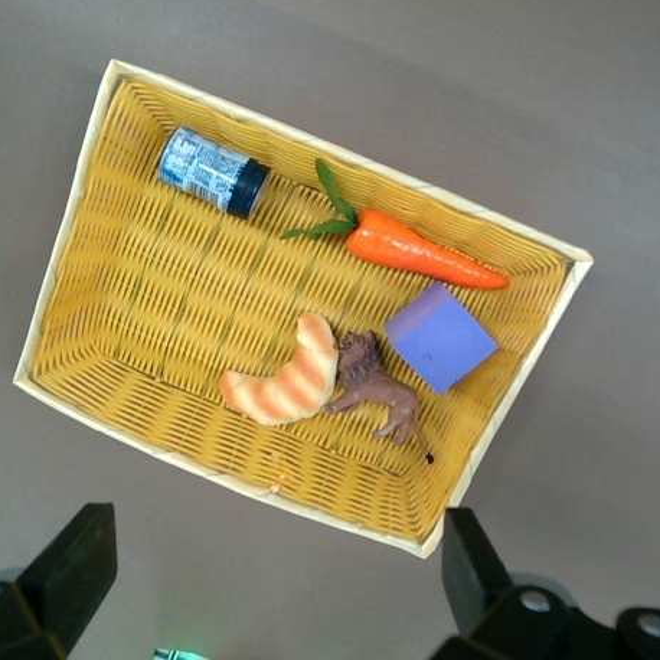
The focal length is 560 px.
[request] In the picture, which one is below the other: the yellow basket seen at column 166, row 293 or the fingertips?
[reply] The fingertips.
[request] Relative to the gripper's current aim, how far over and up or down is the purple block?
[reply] Right: 10.2 cm, up: 1.6 cm.
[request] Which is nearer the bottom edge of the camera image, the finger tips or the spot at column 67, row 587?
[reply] The spot at column 67, row 587.
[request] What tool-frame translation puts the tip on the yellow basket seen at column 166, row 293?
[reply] Left: 12.6 cm, up: 4.1 cm, forward: 34.7 cm.
